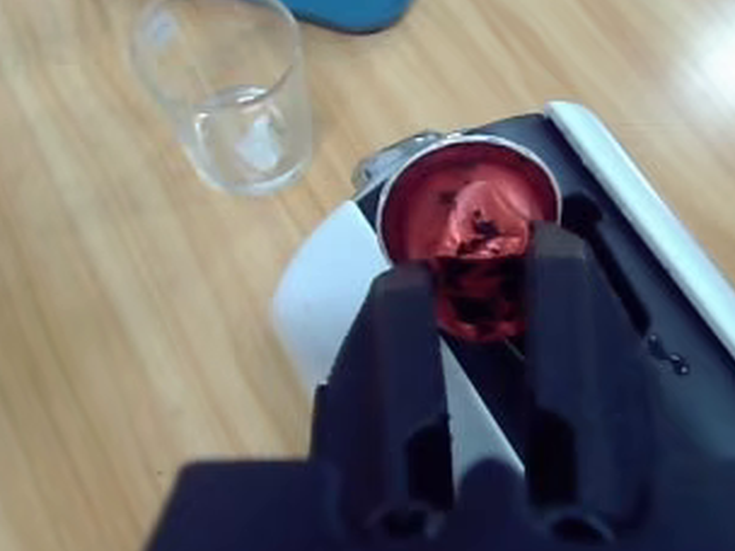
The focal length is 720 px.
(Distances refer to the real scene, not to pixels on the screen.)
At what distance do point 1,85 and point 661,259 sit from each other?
397mm

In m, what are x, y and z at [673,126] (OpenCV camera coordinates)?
(0.182, -0.090, 0.410)

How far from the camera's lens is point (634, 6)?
0.445m

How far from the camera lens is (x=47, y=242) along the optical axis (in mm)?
393

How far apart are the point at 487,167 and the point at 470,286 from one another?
0.021 m

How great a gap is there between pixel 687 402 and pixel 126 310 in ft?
0.994

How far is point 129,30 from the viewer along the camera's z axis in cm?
44.6

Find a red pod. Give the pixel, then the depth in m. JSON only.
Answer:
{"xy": [475, 216], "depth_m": 0.119}

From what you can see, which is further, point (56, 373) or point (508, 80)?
point (508, 80)

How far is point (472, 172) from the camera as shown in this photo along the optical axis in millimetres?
121

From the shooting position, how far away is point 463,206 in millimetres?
120

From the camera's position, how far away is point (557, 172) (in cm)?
15.8

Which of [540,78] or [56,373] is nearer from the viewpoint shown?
[56,373]

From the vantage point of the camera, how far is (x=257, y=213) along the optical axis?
396 mm

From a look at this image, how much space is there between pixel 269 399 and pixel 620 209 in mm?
239

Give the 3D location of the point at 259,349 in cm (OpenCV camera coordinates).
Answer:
(-5.2, 3.7, 36.7)

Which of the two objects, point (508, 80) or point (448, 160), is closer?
point (448, 160)

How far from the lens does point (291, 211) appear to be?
396 millimetres
